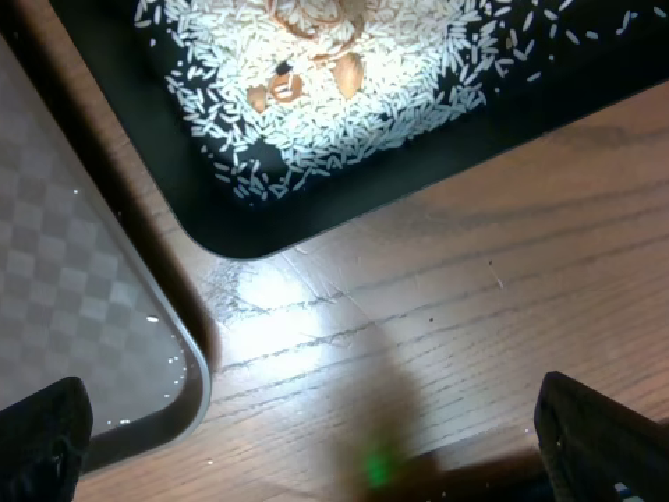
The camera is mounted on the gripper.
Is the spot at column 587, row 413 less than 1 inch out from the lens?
no
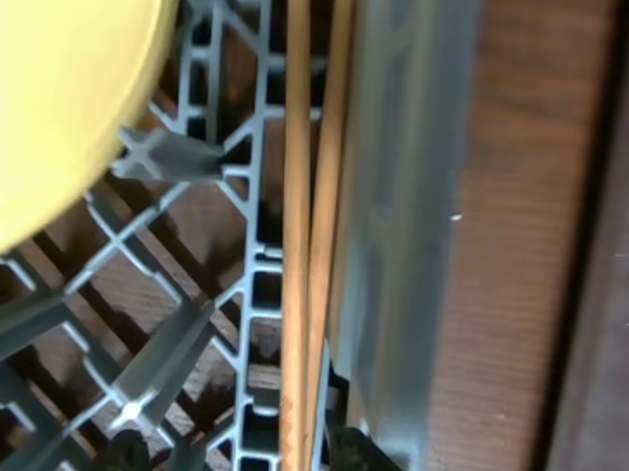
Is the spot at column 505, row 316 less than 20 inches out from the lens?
yes
